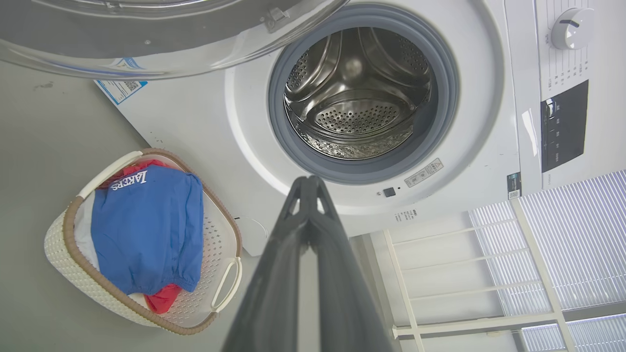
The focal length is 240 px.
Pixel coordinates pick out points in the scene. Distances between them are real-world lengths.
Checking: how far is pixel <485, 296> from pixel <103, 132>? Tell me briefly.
Estimated: 1913 mm.
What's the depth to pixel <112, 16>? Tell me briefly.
Maybe 217 mm.
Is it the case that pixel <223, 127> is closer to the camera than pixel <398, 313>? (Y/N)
Y
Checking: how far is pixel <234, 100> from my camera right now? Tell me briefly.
It's roughly 474 mm from the lens.
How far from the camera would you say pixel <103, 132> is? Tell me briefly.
That's 495 mm.
